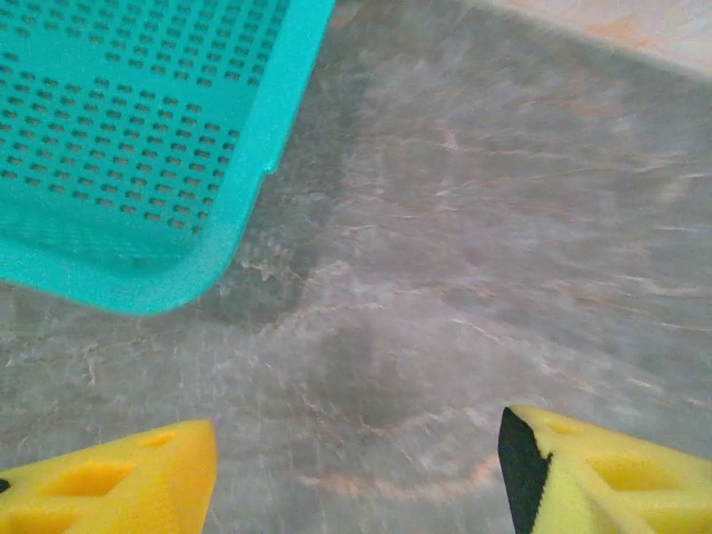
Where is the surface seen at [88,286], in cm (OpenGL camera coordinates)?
(-8.7, -0.6, -14.4)

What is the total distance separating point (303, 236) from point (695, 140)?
252 millimetres

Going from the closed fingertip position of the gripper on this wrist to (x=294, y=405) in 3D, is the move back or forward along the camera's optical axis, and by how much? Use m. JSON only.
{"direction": "forward", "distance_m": 0.147}

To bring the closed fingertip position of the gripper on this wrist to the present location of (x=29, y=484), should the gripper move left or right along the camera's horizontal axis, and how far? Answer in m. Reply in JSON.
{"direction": "left", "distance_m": 0.049}

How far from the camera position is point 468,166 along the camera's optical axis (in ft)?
0.873

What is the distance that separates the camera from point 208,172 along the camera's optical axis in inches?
10.24

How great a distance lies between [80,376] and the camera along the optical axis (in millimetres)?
242

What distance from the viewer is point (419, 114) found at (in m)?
0.272

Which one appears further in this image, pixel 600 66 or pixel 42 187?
pixel 600 66

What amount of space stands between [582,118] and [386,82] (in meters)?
0.125

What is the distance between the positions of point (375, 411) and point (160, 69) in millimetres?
243

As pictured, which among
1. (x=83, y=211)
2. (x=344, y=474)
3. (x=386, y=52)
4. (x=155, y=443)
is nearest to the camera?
(x=155, y=443)

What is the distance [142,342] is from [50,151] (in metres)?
0.130

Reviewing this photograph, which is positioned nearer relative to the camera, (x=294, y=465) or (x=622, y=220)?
(x=294, y=465)

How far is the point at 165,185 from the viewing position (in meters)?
0.260

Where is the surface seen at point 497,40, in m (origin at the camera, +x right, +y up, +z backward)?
(0.095, 0.148, -0.281)

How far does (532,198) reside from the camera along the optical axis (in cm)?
26.3

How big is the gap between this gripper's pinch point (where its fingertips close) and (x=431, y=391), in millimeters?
159

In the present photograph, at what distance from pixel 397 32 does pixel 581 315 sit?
209 millimetres

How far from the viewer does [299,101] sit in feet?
0.517

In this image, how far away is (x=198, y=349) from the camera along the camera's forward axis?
0.804ft

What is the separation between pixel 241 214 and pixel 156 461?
0.093m

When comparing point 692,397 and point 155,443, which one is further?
point 692,397

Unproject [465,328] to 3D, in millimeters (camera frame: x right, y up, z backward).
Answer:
(65, -34, -249)

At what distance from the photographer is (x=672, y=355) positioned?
248 mm

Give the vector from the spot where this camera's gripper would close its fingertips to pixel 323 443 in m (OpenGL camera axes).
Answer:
(-0.016, -0.061, -0.144)

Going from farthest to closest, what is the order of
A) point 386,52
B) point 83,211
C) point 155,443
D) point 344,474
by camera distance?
point 386,52
point 83,211
point 344,474
point 155,443
